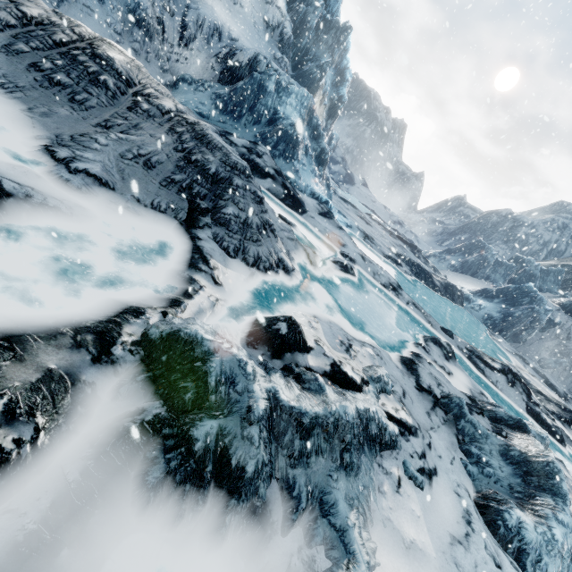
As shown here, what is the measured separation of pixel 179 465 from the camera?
2572mm

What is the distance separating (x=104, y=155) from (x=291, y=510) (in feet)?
21.7

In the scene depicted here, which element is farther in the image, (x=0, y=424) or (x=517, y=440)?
(x=517, y=440)

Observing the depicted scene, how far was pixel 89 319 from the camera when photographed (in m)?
3.21

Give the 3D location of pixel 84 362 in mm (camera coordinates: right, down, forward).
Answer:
(-1932, 733, 2742)

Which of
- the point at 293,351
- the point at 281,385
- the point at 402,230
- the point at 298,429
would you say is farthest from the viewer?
the point at 402,230

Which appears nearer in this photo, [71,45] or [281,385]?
[281,385]

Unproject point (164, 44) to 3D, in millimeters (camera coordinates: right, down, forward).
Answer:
(-7086, -14146, 16734)

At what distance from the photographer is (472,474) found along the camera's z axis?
18.3 ft

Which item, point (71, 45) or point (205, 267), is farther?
point (71, 45)

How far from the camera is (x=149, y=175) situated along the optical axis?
6.12m

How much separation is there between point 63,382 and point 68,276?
184cm

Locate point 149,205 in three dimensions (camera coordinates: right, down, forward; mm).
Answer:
(-2720, -1614, 5707)

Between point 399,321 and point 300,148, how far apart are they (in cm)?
1396

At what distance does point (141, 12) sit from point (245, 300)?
18122 mm

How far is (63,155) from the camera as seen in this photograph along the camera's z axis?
4.99 m

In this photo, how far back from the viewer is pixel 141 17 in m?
14.7

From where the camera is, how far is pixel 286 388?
3.79 meters

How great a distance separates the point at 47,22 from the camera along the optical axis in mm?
7148

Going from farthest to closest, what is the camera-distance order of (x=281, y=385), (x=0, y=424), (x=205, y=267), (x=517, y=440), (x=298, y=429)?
(x=517, y=440) > (x=205, y=267) > (x=281, y=385) > (x=298, y=429) > (x=0, y=424)

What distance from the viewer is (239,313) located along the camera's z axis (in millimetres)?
5367

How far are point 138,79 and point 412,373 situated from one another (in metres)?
10.9

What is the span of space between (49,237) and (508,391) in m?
16.6
